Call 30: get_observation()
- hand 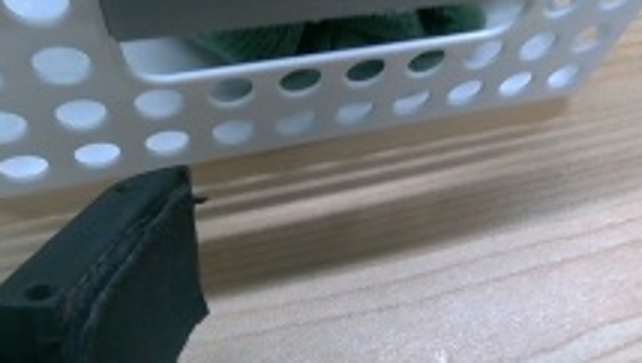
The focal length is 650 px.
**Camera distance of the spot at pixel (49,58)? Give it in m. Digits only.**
0.116

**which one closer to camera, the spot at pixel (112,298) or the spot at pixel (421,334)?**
spot at pixel (112,298)

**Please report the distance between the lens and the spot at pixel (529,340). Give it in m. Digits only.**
0.143

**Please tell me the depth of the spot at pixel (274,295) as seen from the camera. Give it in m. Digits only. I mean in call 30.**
0.145

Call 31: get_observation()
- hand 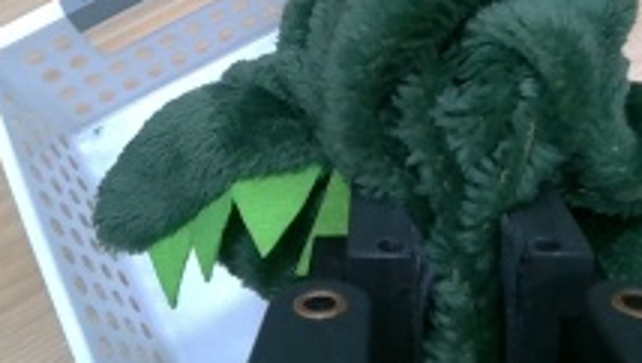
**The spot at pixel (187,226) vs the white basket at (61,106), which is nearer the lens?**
spot at pixel (187,226)

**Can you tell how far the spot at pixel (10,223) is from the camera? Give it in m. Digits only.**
0.350

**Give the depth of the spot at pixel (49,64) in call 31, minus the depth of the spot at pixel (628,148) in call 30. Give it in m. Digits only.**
0.144

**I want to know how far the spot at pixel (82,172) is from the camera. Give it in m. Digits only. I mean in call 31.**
0.343

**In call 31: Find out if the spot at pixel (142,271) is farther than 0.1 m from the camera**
Yep.

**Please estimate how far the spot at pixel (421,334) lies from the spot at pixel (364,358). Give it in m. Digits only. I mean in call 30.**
0.014

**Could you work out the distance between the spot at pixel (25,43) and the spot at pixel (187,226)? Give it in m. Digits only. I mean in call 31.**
0.223

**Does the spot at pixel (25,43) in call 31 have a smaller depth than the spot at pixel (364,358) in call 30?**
Nope.

